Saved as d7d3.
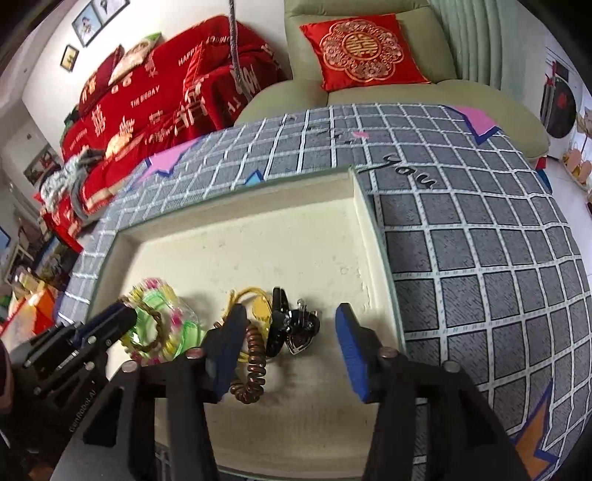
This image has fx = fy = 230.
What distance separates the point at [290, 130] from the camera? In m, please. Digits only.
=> 0.295
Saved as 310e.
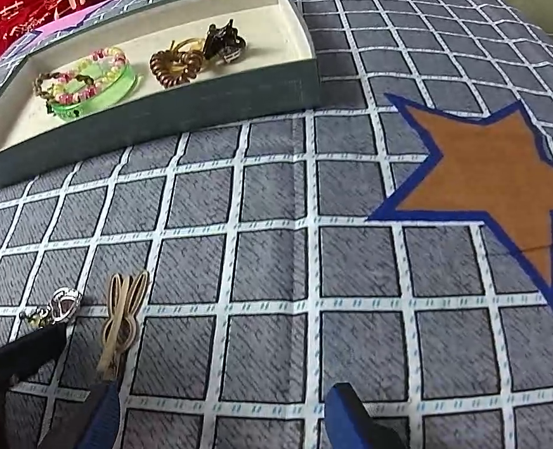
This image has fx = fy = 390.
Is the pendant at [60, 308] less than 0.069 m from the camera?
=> no
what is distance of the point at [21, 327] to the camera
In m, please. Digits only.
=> 0.168
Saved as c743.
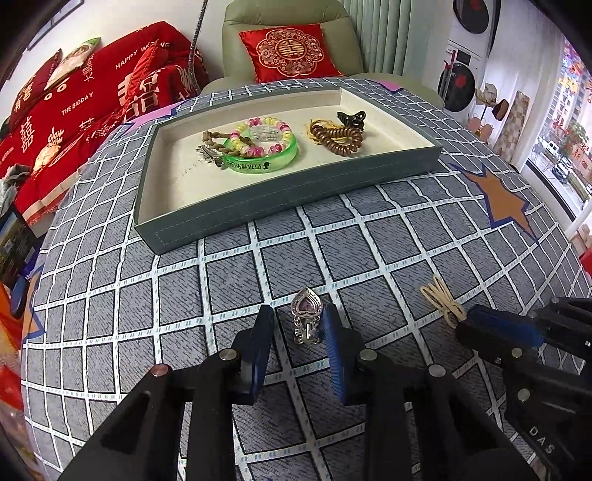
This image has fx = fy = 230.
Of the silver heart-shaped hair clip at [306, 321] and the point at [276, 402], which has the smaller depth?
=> point at [276, 402]
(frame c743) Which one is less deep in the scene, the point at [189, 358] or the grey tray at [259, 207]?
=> point at [189, 358]
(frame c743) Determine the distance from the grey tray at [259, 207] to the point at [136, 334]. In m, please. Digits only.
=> 0.125
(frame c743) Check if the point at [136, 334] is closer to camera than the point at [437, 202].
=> yes
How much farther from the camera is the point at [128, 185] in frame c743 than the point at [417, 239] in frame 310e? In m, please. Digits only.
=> 0.039
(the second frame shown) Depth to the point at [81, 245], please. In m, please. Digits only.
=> 0.196
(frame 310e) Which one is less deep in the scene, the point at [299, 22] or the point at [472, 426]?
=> point at [472, 426]
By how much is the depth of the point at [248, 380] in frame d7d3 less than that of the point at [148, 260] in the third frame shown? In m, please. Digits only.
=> 0.031
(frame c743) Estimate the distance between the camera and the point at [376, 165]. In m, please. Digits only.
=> 0.170
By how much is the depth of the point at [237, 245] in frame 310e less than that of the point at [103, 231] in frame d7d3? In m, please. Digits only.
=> 0.133
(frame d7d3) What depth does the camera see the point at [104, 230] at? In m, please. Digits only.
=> 0.313
